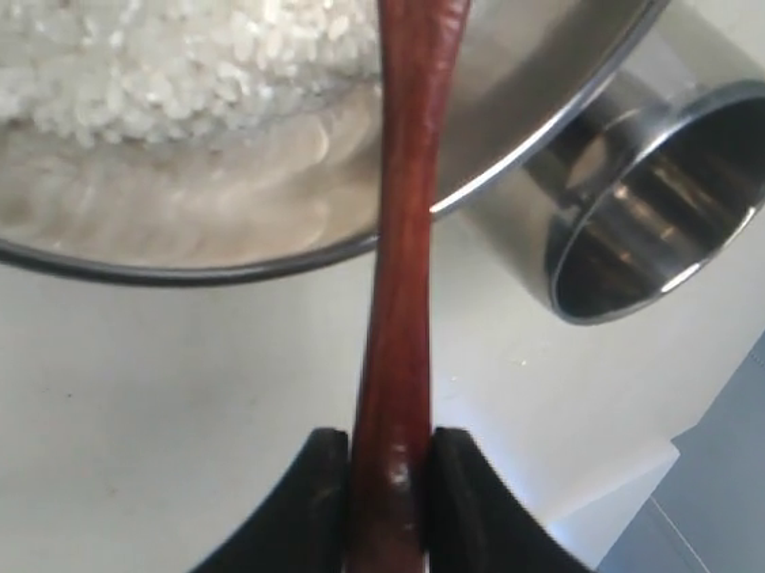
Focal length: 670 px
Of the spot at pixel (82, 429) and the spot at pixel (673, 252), the spot at pixel (82, 429) is lower.
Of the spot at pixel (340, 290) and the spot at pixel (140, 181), the spot at pixel (140, 181) is higher.
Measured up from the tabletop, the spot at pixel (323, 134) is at 46 millimeters.
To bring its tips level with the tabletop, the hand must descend 100 millimeters.
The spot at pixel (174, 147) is 41 millimeters above the tabletop.
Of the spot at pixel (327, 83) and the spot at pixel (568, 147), the spot at pixel (568, 147) is higher.
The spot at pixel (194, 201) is 53 millimeters above the tabletop.
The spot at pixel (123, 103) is 44 millimeters above the tabletop.
